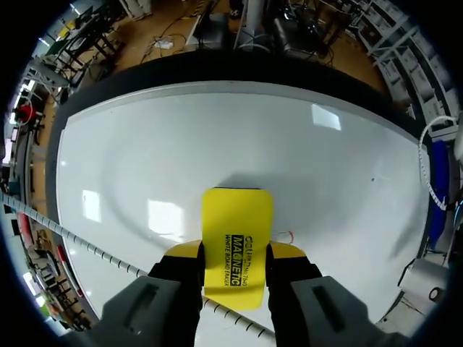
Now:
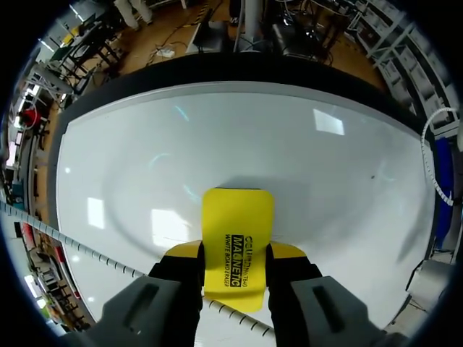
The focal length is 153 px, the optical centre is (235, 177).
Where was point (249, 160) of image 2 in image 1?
[249, 157]
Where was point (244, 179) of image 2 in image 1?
[243, 176]
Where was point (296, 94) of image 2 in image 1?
[297, 93]
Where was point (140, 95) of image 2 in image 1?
[140, 88]
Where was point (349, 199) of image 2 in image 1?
[344, 198]
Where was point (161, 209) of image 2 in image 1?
[161, 203]
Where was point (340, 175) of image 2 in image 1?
[336, 174]
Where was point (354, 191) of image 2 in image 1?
[349, 191]
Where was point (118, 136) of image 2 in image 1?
[117, 130]
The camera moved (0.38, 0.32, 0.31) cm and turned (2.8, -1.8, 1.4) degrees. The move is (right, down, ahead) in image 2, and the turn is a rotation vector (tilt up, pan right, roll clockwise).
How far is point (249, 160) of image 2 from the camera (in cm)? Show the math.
Same point in image 1: (249, 157)
Lens distortion: small
Without the rotation = (249, 157) rotated by (-2.8, 1.8, -1.4) degrees = (253, 164)
Disparity in x = 253 - 249 = 4 px, too small to triangulate
Depth by eye ~ 13.0 cm
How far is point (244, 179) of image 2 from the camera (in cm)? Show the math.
Same point in image 1: (243, 176)
Lens distortion: small
Without the rotation = (243, 176) rotated by (-2.8, 1.8, -1.4) degrees = (248, 183)
Disparity in x = 248 - 244 = 4 px, too small to triangulate
Depth by eye ~ 12.9 cm
